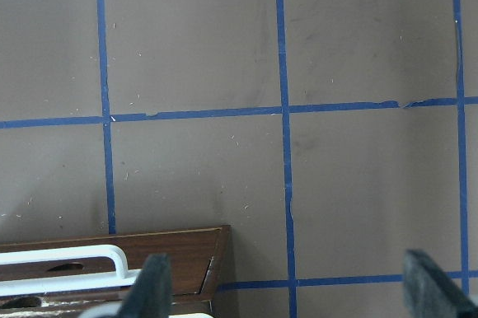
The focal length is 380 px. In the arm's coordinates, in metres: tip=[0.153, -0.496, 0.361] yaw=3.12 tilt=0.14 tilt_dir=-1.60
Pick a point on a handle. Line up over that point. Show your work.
Handle: pixel (123, 278)
Going straight down, the gripper lands at: (267, 176)
Gap right in the image ~ -0.150 m
Gap up in the image ~ -0.085 m
Image right, in the arm's axes = (cos(yaw), sin(yaw)) = (cos(3.12), sin(3.12)) = (-1.000, 0.022)
Image up, in the arm's axes = (-sin(yaw), cos(yaw)) = (-0.022, -1.000)
Move = gap right * image right + gap up * image up = -0.150 * (-1.000, 0.022) + (-0.085) * (-0.022, -1.000) = (0.152, 0.082) m
Target = tip + move = (0.153, -0.496) + (0.152, 0.082) = (0.305, -0.414) m
Length of the move = sqrt(0.152**2 + 0.082**2) = 0.173 m
Lined up to begin with (within 0.02 m)? 0.173 >= 0.02, so no
